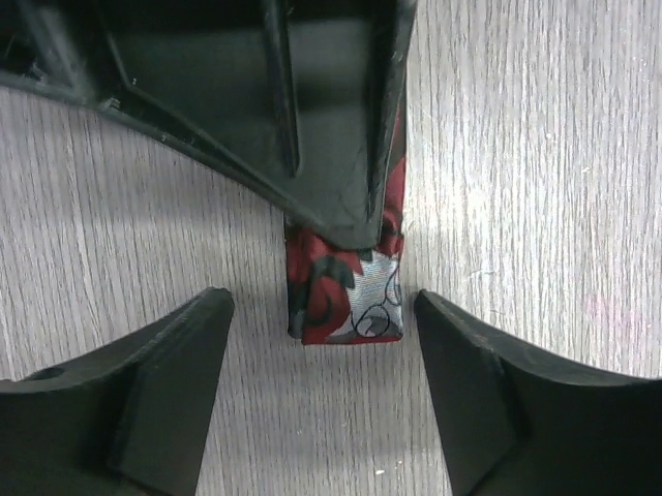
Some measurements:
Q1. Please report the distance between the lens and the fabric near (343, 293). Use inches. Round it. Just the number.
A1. 5

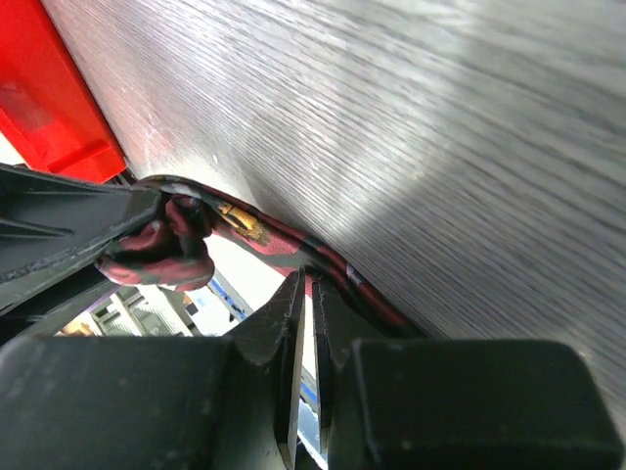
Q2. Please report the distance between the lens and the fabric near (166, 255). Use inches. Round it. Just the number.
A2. 6

